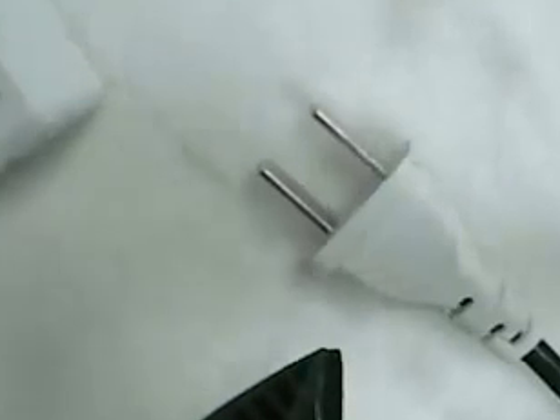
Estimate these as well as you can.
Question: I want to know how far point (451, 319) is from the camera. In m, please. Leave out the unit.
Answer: 0.142

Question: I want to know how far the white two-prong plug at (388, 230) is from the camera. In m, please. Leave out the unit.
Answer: 0.139

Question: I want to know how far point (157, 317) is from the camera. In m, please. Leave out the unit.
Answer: 0.154

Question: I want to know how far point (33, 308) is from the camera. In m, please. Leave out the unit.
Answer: 0.159

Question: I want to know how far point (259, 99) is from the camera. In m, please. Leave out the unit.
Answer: 0.138

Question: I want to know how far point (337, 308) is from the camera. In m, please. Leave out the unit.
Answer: 0.146

